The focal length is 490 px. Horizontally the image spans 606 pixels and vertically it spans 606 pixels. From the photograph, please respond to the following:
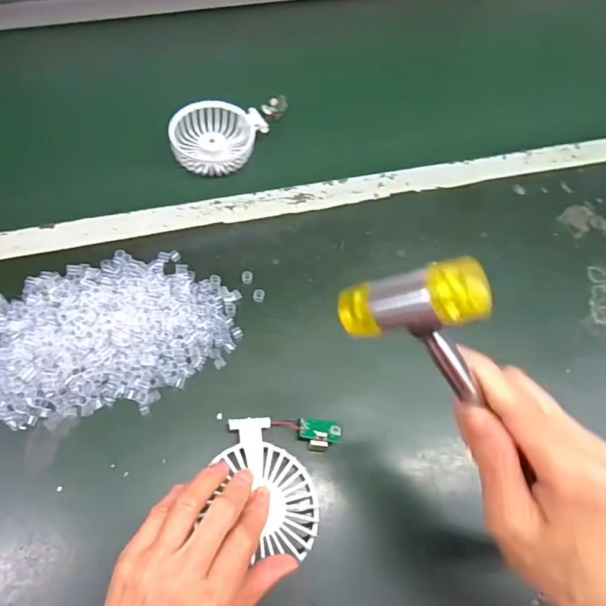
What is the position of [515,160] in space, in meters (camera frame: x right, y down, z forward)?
(0.226, -0.157, 0.568)

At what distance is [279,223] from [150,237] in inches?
4.93

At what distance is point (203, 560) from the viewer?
269 millimetres

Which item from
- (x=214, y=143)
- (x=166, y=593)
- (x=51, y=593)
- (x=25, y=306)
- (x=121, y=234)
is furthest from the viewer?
(x=214, y=143)

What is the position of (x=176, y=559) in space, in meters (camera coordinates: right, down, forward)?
(-0.073, 0.143, 0.268)

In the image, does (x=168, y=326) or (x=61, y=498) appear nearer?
(x=61, y=498)

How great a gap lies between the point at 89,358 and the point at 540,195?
1.530 ft

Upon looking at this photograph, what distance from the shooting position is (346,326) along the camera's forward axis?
0.237 meters

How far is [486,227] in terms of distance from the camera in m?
0.508

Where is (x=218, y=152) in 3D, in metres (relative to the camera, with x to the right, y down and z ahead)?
(-0.096, -0.165, 0.519)

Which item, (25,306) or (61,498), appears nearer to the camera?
(61,498)

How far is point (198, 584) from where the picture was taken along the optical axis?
0.860ft

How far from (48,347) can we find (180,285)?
0.385 feet

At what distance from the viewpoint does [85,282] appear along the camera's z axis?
15.61 inches

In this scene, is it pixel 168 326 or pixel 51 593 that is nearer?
pixel 51 593

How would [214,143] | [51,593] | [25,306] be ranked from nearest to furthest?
[51,593], [25,306], [214,143]

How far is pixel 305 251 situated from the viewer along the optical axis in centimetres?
46.0

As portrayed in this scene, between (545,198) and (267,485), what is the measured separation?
0.406 m

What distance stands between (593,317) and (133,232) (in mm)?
428

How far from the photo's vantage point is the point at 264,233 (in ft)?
1.520

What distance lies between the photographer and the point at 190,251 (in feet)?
1.430

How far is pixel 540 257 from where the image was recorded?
50.0cm

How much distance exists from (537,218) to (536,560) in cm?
35.7
